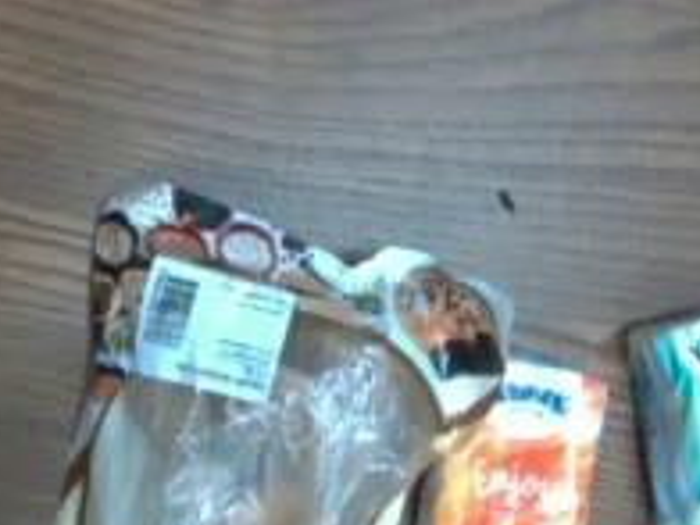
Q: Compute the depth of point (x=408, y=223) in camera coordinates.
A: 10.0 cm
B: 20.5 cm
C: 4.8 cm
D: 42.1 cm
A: D
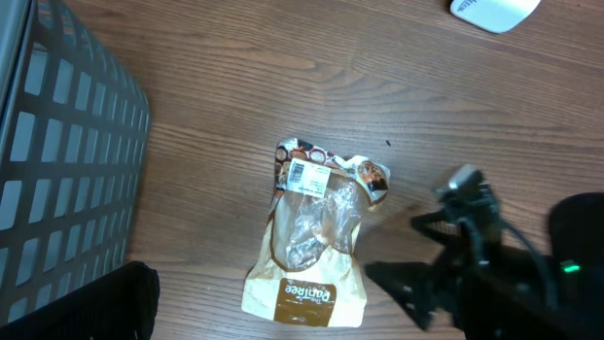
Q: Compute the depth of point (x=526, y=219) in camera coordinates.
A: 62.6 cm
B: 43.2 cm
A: B
